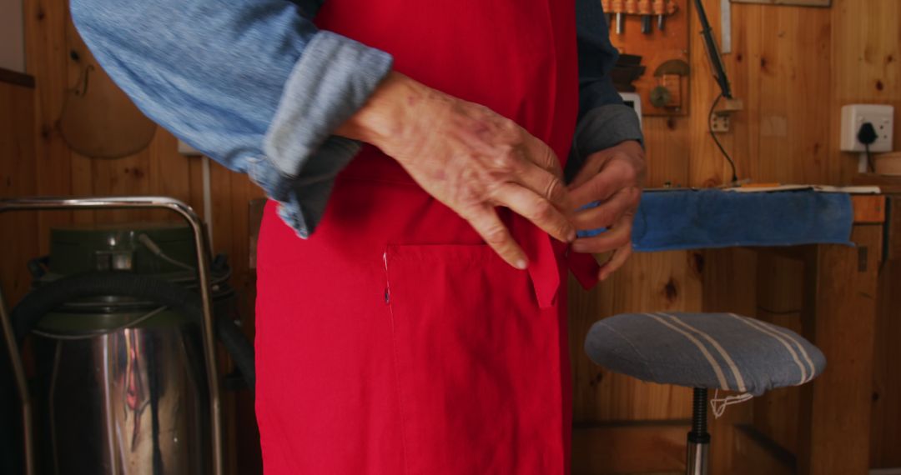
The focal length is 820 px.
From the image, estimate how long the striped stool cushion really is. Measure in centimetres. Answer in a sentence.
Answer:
End to end, the striped stool cushion spans about 35.0 centimetres.
